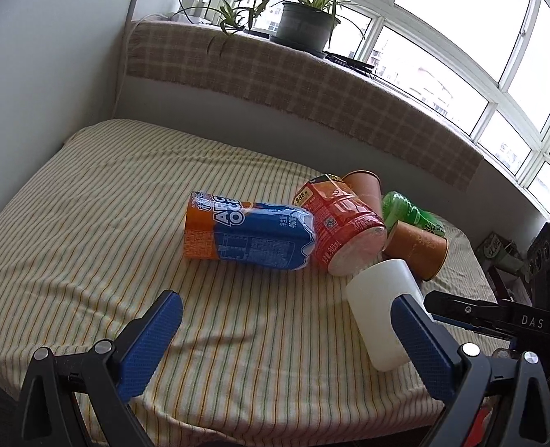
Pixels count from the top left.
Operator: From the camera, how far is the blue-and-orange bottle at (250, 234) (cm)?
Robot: 21.8 cm.
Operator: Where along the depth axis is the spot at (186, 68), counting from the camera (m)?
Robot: 0.427 m.
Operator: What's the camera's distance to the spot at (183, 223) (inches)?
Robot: 10.6 in.
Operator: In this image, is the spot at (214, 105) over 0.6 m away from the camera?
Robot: No.
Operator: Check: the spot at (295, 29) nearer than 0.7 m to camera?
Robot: Yes.
